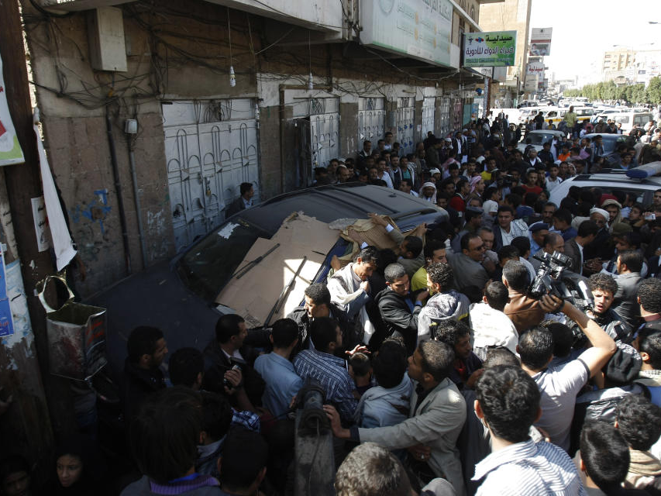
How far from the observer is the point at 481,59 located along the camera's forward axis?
655 inches

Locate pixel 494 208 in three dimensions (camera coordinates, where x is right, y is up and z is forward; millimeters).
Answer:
(2305, 561, 6869)

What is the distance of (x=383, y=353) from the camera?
2.68 m

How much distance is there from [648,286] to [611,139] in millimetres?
14640

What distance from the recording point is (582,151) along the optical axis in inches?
531

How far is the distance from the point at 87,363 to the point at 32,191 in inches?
41.1

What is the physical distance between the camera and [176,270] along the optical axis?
181 inches

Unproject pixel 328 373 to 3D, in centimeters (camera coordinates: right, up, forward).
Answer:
(-1, -76, 293)

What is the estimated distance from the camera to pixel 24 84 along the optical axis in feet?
8.53

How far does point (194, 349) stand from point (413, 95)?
617 inches

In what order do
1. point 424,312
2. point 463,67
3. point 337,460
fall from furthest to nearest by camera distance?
point 463,67, point 424,312, point 337,460

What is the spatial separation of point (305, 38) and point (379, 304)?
19.0 feet

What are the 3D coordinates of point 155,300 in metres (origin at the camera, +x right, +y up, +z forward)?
(-1.53, -0.46, 4.17)

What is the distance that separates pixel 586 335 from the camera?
297 cm

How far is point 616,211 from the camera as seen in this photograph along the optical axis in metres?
6.55

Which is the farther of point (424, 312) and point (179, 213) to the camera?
point (179, 213)

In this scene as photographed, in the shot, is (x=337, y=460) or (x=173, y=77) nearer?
(x=337, y=460)

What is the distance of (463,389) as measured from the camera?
3.16 meters

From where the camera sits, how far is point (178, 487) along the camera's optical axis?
1811 millimetres

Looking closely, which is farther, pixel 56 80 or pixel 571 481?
pixel 56 80

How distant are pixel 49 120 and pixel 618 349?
5.22 m

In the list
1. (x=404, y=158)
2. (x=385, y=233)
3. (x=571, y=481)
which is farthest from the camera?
(x=404, y=158)

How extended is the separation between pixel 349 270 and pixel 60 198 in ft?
7.28
